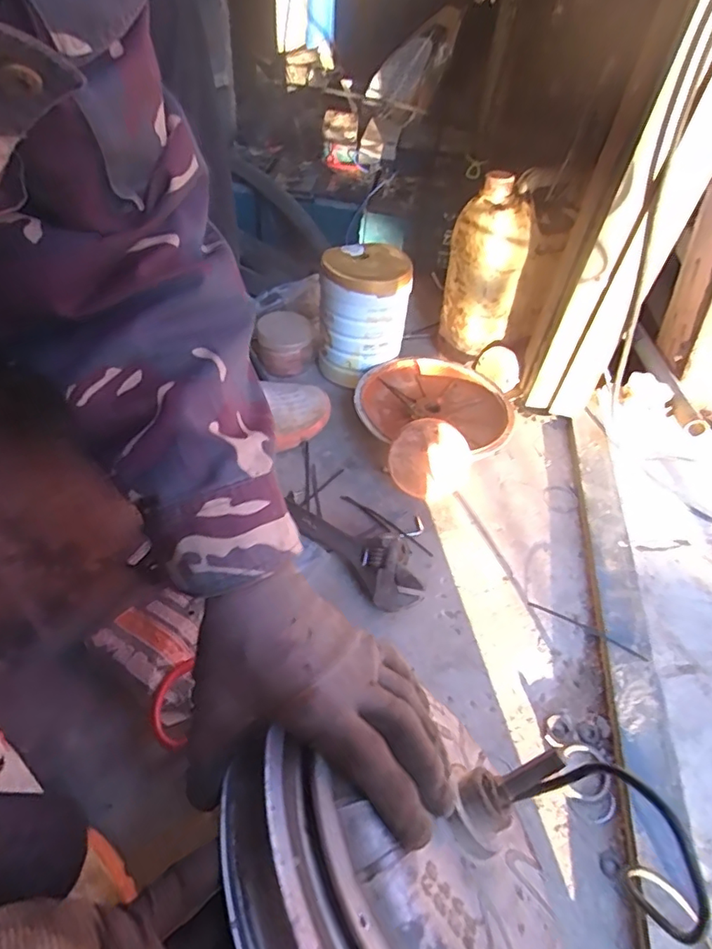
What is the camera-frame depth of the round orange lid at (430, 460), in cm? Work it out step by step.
Edge pixels: (387, 460), (473, 460)
Real size across the line of sight ≈ 10.7 cm
Size in pixels = 473 - 387 = 86 px
Focal length ≈ 530 px
Distance = focal length * real size / size in pixels = 530 * 10.7 / 86 = 65.9 cm
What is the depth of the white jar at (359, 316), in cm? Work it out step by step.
Edge pixels: (356, 245), (354, 388)
Real size across the line of sight ≈ 21.0 cm
Size in pixels = sqrt((356 - 354)^2 + (388 - 245)^2) = 143 px
Distance = focal length * real size / size in pixels = 530 * 21.0 / 143 = 77.8 cm
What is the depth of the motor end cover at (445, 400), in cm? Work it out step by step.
Edge pixels: (354, 393), (515, 416)
Real size across the line of sight ≈ 22.8 cm
Size in pixels = sqrt((515 - 354)^2 + (416 - 393)^2) = 163 px
Distance = focal length * real size / size in pixels = 530 * 22.8 / 163 = 74.1 cm
